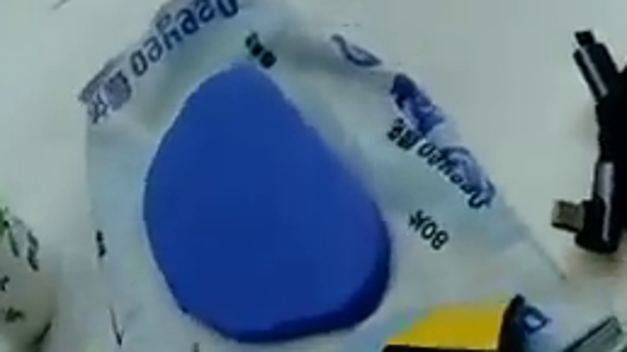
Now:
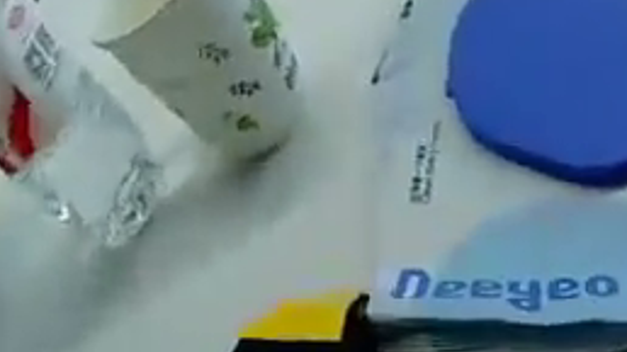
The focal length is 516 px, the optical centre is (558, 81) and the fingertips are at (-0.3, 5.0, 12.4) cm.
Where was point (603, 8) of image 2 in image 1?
[262, 135]
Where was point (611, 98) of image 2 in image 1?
[317, 225]
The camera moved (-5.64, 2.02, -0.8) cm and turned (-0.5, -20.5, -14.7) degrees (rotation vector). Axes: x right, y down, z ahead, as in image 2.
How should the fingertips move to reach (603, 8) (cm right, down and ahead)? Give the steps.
Match in image 1: (262, 135)
Lens distortion: too large to triangulate
Depth ≈ 18.1 cm
Right of the camera = (x - centre x) * depth / focal length = (603 - 558) * 18.1 / 516 = 1.6 cm
Down from the camera = (y - centre y) * depth / focal length = (8 - 81) * 18.1 / 516 = -2.6 cm
From the fingertips = (right, down, depth) - fingertips = (1.6, -2.6, 18.1) - (-0.3, 5.0, 12.4) = (1.9, -7.6, 5.7) cm
Is that point where the fingertips would close? no
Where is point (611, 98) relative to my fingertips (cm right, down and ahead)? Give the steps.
Match in image 1: (317, 225)
Lens distortion: too large to triangulate
Depth ≈ 15.7 cm
Right of the camera = (x - centre x) * depth / focal length = (611 - 558) * 15.7 / 516 = 1.6 cm
Down from the camera = (y - centre y) * depth / focal length = (98 - 81) * 15.7 / 516 = 0.5 cm
From the fingertips = (right, down, depth) - fingertips = (1.6, 0.5, 15.7) - (-0.3, 5.0, 12.4) = (1.9, -4.5, 3.3) cm
Is that point where the fingertips would close? no
